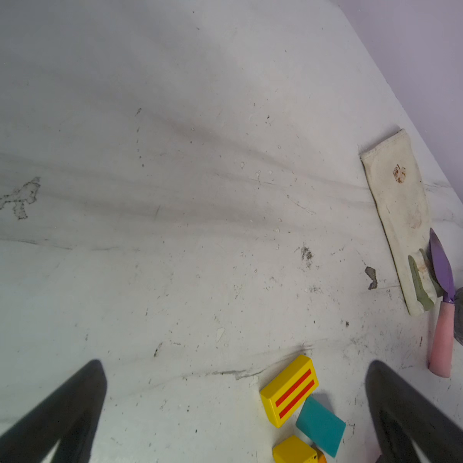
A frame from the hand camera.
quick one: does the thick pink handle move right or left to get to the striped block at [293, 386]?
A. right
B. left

B

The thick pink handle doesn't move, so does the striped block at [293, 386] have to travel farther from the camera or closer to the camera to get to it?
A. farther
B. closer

A

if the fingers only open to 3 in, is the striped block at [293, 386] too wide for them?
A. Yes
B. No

B

